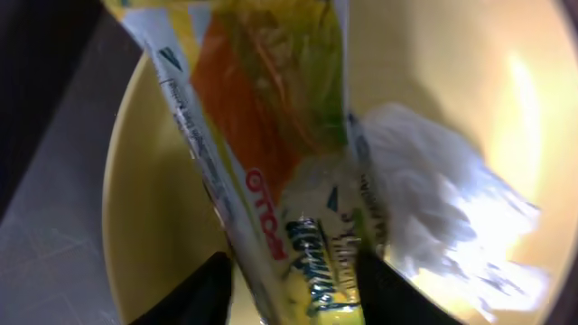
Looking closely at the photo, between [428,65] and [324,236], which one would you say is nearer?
[324,236]

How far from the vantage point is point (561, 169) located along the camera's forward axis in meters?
0.128

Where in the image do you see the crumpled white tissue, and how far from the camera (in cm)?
(433, 208), 10.8 cm

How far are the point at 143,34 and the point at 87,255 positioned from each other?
6.9cm

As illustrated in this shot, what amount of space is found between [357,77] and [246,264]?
76mm

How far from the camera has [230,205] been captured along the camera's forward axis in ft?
0.238

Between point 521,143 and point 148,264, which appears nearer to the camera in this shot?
point 148,264

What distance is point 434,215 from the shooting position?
4.25 inches

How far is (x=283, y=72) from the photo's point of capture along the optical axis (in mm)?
72

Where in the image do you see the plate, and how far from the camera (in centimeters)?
(154, 208), 8.6 centimeters

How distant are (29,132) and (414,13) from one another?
12.9 centimetres

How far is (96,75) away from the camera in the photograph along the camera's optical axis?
0.083 meters

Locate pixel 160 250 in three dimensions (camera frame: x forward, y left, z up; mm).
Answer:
(87, 39, -26)

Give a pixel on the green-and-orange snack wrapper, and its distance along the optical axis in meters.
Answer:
(270, 135), 0.073 meters

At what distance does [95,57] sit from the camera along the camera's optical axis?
0.083 meters

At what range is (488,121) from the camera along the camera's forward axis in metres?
0.126

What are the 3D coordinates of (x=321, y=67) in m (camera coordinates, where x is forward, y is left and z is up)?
(0.075, -0.007, 0.024)

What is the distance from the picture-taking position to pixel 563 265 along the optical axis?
0.423 ft

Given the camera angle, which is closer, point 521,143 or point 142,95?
point 142,95

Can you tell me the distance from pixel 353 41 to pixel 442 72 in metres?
0.042
